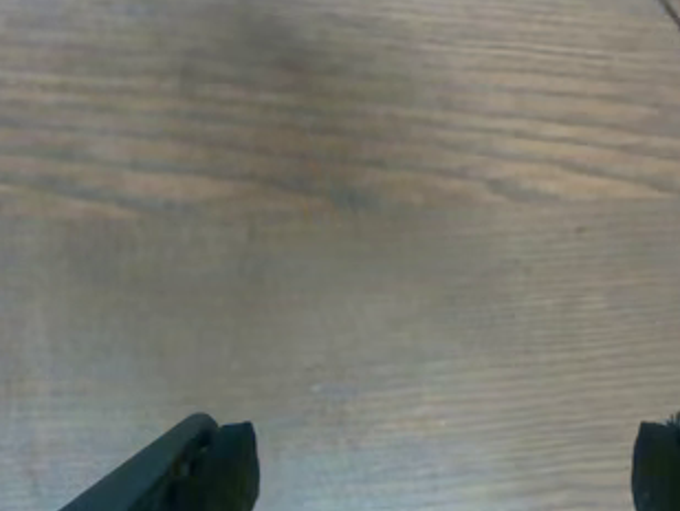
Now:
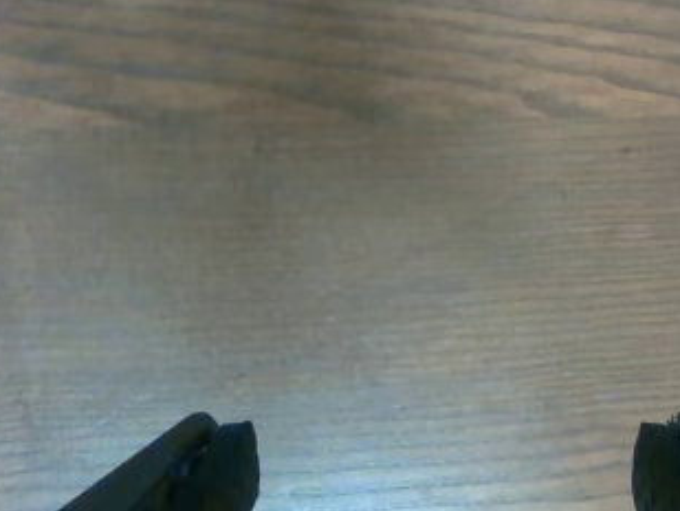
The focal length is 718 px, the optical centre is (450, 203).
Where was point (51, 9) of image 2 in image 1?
[69, 115]
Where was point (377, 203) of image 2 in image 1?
[358, 281]
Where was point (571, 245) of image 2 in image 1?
[535, 316]
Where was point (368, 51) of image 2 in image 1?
[349, 146]
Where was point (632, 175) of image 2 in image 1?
[589, 251]
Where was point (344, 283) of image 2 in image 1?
[329, 354]
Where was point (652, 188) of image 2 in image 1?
[608, 263]
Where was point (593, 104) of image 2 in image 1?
[551, 189]
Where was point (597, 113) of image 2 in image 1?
[555, 196]
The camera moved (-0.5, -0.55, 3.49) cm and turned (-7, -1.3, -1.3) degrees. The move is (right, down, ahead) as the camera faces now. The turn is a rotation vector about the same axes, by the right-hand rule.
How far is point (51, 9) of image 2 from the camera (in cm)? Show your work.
Same point in image 1: (69, 115)
Lens distortion: small
Without the rotation = (69, 115) rotated by (7, 1.3, 1.3) degrees = (84, 17)
Disparity in x = 84 - 51 = 33 px
Pixels from centre = 84 - 450 = -366 px
Depth = (focal length * move right - pixels from centre * move ahead) / disparity = (718 * (-0.5) - (-366) * 3.49) / 33 = (-359 - (-1277.34)) / 33 = 918.34 / 33 = 27.8 cm
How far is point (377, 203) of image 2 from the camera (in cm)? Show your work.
Same point in image 1: (358, 281)
Lens distortion: small
Without the rotation = (358, 281) rotated by (7, 1.3, 1.3) degrees = (374, 191)
Disparity in y = 191 - 203 = -12 px
Pixels from centre = 191 - 203 = -12 px
Depth = (focal length * move down - pixels from centre * move ahead) / disparity = (718 * (-0.55) - (-12) * 3.49) / (-12) = (-394.9 - (-41.88)) / (-12) = -353.02 / (-12) = 29.4 cm
